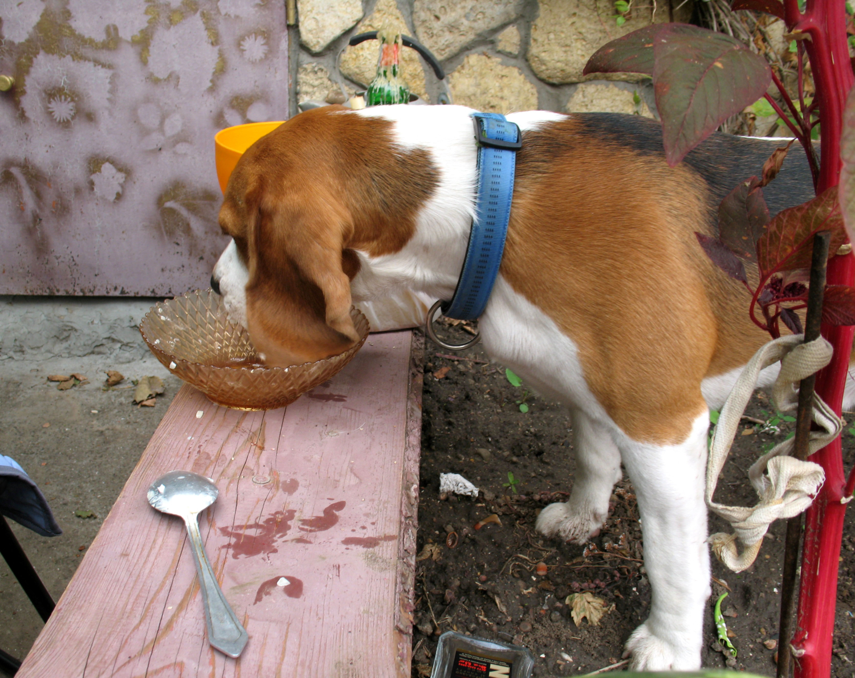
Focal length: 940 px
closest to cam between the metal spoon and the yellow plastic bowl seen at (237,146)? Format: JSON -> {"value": "metal spoon"}
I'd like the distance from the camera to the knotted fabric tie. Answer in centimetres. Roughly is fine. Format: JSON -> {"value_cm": 56}
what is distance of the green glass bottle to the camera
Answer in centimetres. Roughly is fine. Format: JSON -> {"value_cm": 113}
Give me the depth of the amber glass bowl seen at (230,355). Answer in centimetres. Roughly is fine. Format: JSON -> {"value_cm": 96}
